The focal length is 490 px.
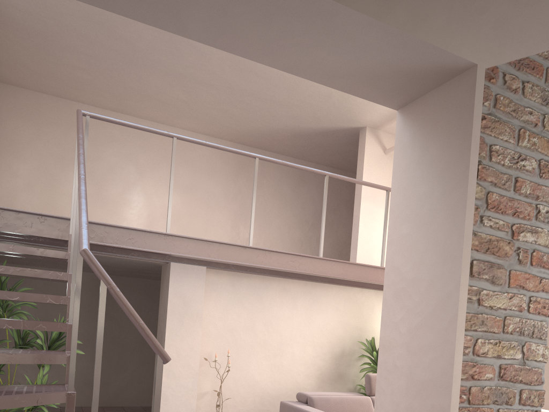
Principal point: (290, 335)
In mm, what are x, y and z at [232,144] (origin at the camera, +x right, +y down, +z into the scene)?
(-918, -3007, 7619)

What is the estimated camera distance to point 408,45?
143 centimetres

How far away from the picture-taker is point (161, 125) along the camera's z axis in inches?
280

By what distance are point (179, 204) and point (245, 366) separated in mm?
2932

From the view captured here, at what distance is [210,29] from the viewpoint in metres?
1.42

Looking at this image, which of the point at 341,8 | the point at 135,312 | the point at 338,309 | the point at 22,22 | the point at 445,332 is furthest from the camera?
the point at 338,309

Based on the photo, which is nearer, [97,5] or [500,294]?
[97,5]

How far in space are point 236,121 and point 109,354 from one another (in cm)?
393

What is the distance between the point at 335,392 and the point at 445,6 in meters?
4.48

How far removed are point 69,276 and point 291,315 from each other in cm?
306

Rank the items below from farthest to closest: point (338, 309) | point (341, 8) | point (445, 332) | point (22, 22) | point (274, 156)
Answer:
point (274, 156)
point (338, 309)
point (22, 22)
point (445, 332)
point (341, 8)

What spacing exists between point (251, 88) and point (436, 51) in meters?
5.00

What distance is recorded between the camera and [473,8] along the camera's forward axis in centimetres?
148

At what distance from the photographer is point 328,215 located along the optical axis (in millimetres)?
8454

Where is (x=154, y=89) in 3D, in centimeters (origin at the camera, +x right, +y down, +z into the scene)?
(-171, -308, 609)

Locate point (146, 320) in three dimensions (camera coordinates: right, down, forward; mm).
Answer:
(-2300, -244, 7716)

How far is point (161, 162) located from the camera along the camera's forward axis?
7.14 meters

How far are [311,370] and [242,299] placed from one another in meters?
1.32

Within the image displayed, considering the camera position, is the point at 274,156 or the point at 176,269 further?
the point at 274,156

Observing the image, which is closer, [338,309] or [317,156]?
[338,309]

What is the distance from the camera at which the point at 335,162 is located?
8191 millimetres

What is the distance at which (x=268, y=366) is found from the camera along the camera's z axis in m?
6.07

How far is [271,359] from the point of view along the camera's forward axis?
608 cm
